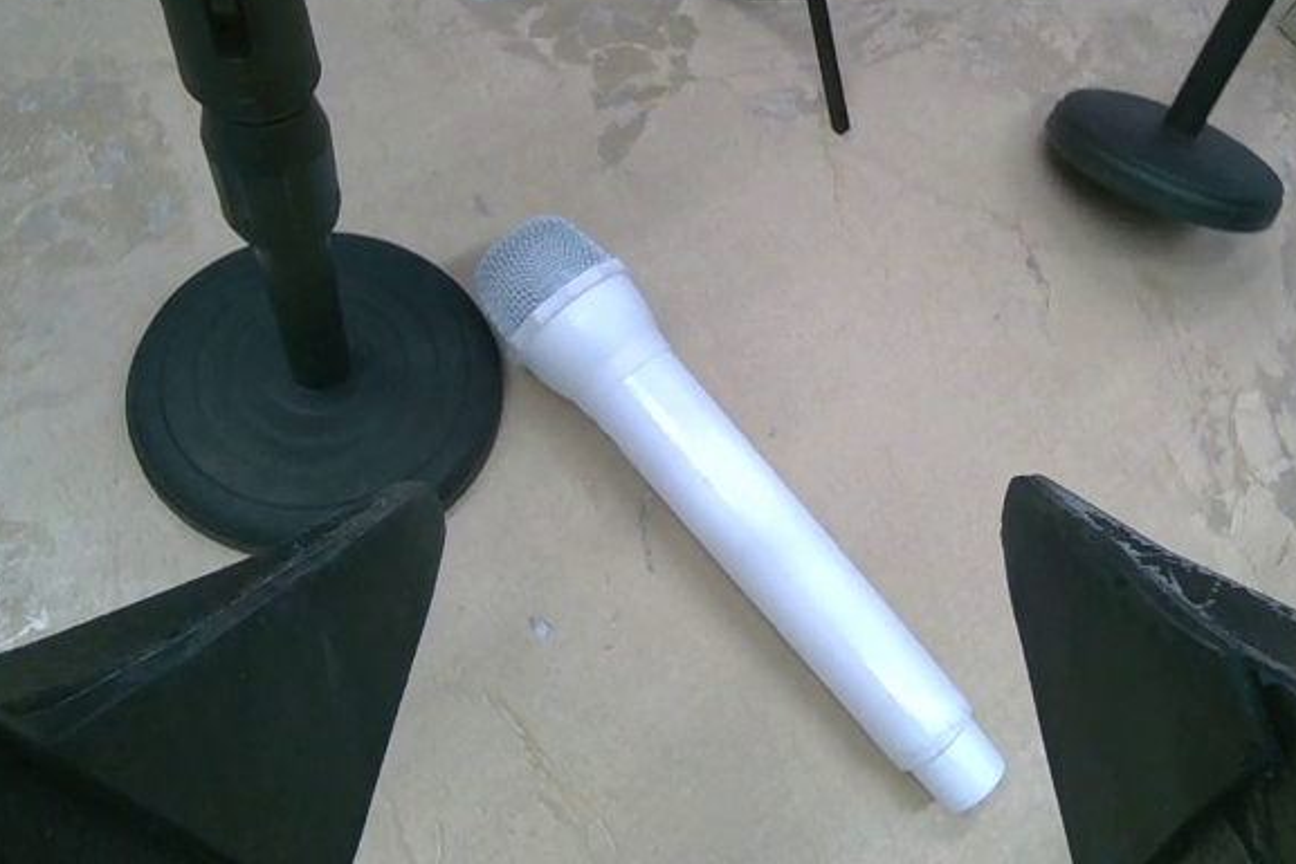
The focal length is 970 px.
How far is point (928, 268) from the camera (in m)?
0.411
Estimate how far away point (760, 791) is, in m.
0.300
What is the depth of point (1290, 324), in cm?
46.2
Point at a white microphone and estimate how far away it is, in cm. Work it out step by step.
Location: (571, 315)
Endpoints: (509, 235), (963, 809)
Size in pixels = √((963 − 509)² + (809 − 235)²) = 732 px
Real size ≈ 22.8 cm
Depth = focal length × real size ÷ size in pixels = 970 × 22.8 ÷ 732 = 30.2 cm
